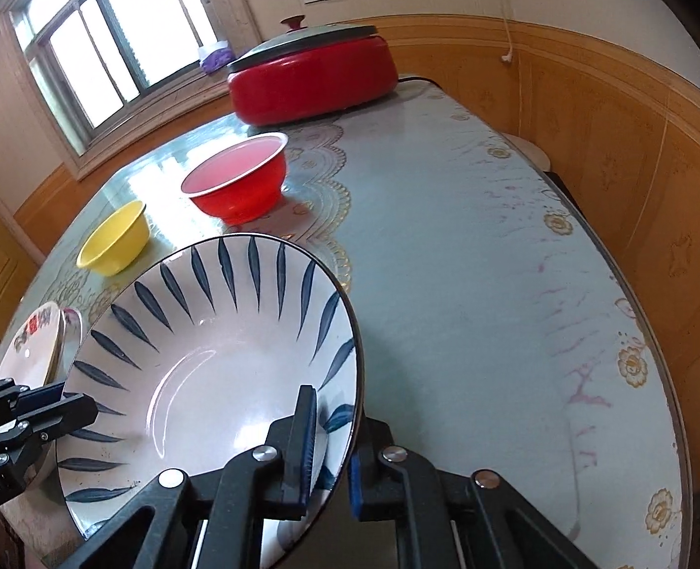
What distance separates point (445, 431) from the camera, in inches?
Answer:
approx. 5.0 in
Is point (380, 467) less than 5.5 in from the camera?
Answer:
yep
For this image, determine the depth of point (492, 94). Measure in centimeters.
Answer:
approx. 116.1 cm
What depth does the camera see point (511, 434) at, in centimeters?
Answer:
approx. 11.8 cm
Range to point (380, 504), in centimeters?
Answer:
approx. 6.1 cm
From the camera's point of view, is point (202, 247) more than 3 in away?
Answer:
yep
